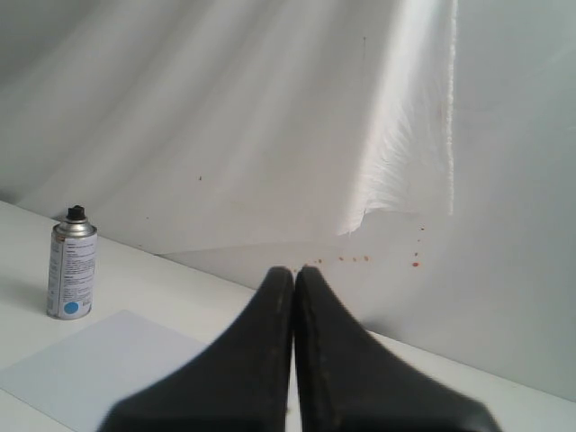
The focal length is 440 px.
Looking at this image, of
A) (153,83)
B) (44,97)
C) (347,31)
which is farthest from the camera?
(44,97)

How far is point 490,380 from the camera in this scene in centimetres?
69.5

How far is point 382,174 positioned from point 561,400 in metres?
0.434

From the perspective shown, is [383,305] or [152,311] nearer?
[152,311]

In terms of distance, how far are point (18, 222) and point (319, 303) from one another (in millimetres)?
1047

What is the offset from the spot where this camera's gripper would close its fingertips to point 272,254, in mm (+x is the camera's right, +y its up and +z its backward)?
(-29, -69, -698)

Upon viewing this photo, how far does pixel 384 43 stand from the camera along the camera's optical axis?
652 mm

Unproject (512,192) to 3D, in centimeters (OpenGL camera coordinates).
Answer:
(32.7, 0.9, -64.8)

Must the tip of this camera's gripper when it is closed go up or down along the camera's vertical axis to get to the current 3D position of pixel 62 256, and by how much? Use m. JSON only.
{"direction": "down", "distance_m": 0.047}

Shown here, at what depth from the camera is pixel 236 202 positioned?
81.9cm

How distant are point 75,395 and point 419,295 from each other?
1.691ft

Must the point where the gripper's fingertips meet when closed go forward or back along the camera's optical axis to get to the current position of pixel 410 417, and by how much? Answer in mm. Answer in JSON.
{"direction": "back", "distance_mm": 69}

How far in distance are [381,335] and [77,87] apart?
76.7 centimetres

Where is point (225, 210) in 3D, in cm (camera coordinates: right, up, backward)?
(-11.6, -2.2, -83.2)

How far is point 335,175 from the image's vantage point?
0.732 m

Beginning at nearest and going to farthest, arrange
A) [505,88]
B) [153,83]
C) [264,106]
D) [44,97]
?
1. [505,88]
2. [264,106]
3. [153,83]
4. [44,97]

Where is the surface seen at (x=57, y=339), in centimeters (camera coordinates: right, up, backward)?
(-31.2, -19.2, -60.8)

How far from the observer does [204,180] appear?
836 mm

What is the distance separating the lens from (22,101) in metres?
0.998

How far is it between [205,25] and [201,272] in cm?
46.1

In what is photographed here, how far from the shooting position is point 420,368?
2.268 ft

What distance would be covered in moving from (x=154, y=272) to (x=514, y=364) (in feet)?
2.095

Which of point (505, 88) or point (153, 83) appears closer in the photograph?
point (505, 88)

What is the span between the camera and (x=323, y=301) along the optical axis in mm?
94

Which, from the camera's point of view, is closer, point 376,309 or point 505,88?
point 505,88

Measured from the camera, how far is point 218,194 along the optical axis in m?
0.831

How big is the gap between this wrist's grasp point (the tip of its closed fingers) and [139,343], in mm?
578
